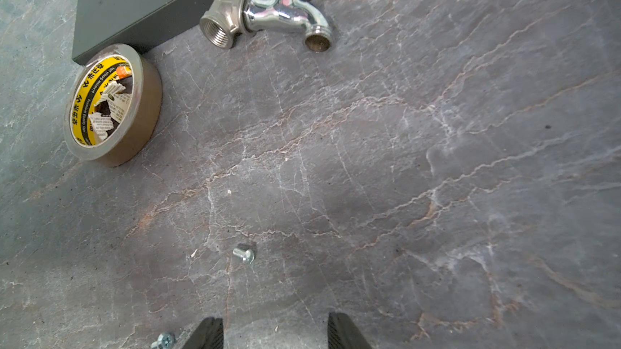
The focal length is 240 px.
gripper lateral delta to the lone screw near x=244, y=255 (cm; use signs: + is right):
-2.0
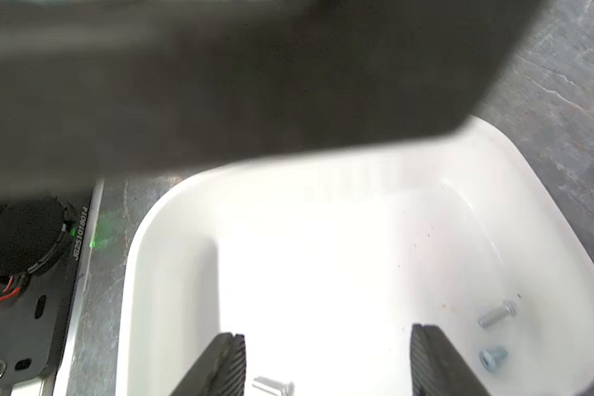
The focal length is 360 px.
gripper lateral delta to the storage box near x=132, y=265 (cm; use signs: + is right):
-11.4
